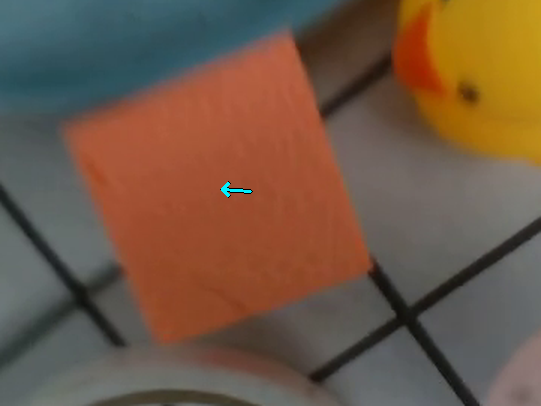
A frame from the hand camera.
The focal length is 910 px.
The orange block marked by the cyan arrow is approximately 37 mm in width.
